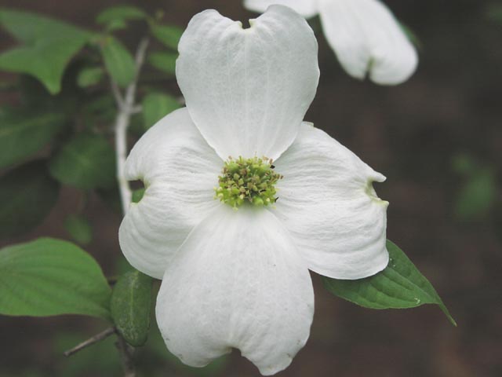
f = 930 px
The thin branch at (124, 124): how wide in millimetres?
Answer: Roughly 4 millimeters
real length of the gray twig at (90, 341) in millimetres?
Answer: Roughly 12 millimeters
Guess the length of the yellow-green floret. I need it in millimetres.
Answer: Roughly 14 millimeters
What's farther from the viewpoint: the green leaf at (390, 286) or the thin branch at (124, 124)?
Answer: The thin branch
